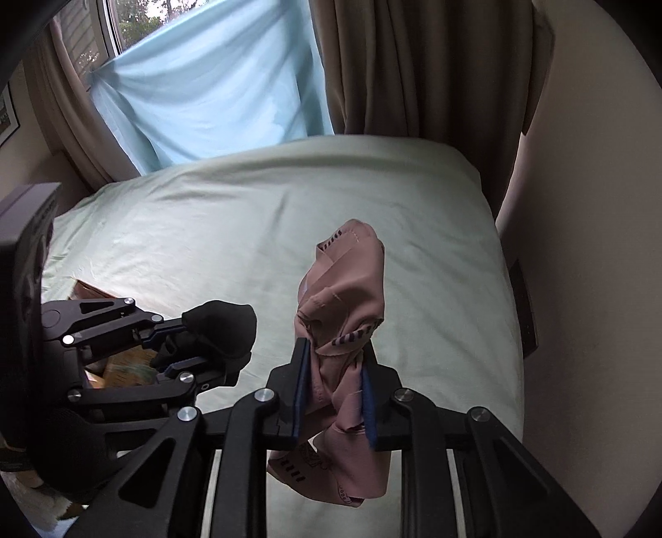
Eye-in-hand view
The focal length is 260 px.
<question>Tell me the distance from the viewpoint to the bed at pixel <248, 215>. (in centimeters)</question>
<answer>around 48.8 centimeters</answer>
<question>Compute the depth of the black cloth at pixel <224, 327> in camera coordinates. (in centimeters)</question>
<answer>around 14.5 centimeters</answer>
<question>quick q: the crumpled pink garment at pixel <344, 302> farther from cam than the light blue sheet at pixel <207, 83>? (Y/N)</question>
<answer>N</answer>
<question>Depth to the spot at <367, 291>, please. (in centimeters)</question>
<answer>around 10.7 centimeters</answer>
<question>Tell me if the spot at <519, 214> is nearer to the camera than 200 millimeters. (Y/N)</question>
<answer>N</answer>
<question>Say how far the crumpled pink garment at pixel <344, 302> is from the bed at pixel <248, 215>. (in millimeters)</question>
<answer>around 437 millimeters</answer>
